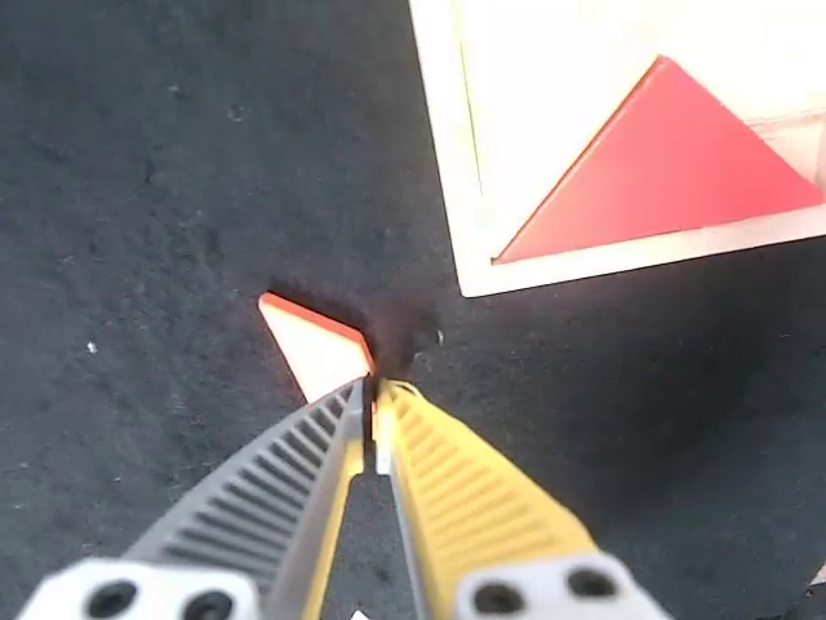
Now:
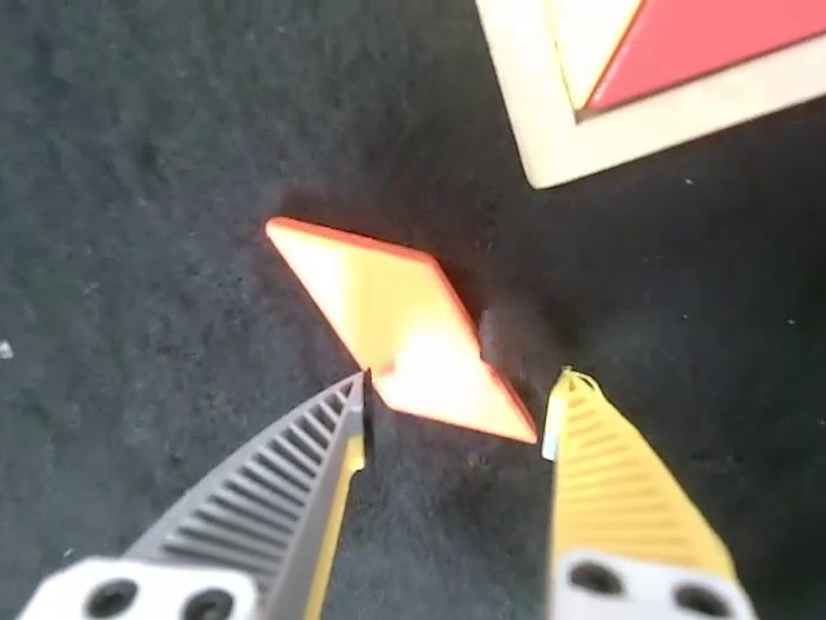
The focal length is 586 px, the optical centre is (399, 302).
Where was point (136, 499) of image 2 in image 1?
[167, 447]
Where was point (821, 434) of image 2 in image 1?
[619, 451]
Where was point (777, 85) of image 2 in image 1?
[613, 259]
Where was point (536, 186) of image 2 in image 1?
[465, 295]
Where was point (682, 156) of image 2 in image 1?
[554, 287]
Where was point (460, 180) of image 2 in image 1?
[416, 282]
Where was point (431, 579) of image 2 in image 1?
[363, 513]
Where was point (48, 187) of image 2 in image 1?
[139, 250]
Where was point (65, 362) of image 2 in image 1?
[131, 357]
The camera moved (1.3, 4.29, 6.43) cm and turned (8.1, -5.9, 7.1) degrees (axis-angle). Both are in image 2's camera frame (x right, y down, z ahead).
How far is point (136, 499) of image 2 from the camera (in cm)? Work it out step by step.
Same point in image 1: (167, 447)
Lens distortion: small
With the camera's turn undone = (167, 447) rotated by (-8.1, 5.9, -7.1) degrees = (250, 557)
Disparity in x = 250 - 136 = 114 px
Pixels from centre = 250 - 399 = -149 px
Depth = (focal length × move right - pixels from centre × move ahead) / disparity = (586 × 1.3 - (-149) × 6.43) / 114 = (761.8 - (-958.07)) / 114 = 1719.87 / 114 = 15.1 cm
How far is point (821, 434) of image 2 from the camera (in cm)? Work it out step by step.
Same point in image 1: (619, 451)
Lens distortion: small
With the camera's turn undone = (619, 451) rotated by (-8.1, 5.9, -7.1) degrees = (727, 517)
Disparity in x = 727 - 821 = -94 px
Pixels from centre = 727 - 399 = 328 px
Depth = (focal length × move right - pixels from centre × move ahead) / disparity = (586 × 1.3 - 328 × 6.43) / (-94) = (761.8 - 2109.04) / (-94) = -1347.24 / (-94) = 14.3 cm
